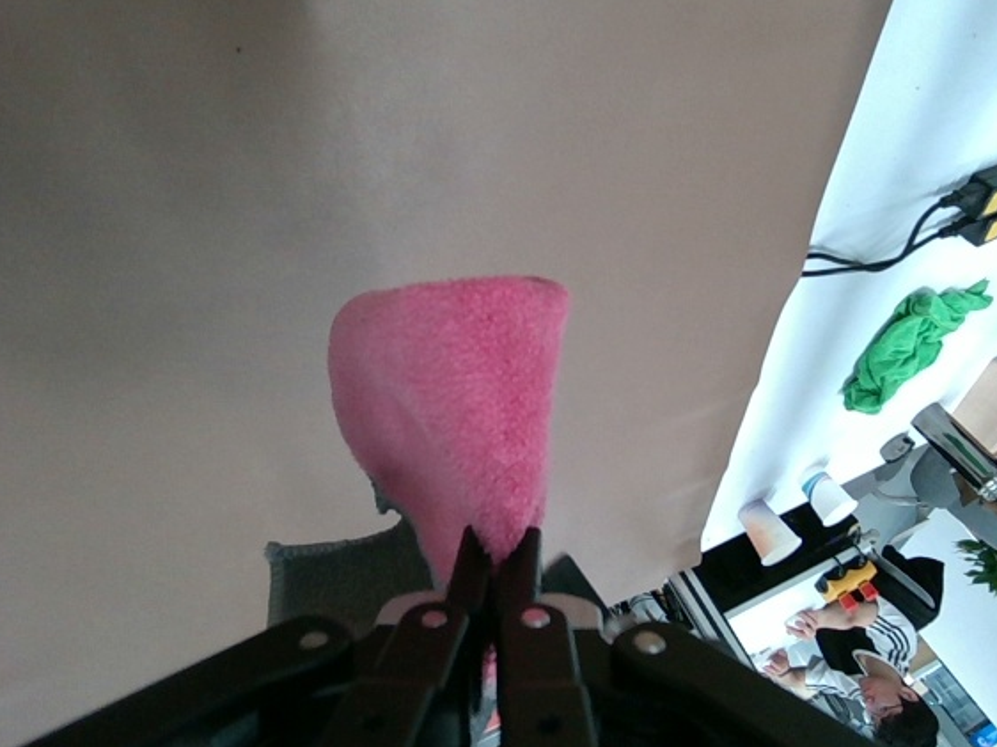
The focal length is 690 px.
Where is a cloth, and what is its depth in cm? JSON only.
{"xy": [907, 346], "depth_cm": 91.8}
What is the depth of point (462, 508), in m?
0.149
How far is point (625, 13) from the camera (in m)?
0.402
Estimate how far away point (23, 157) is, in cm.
31.2
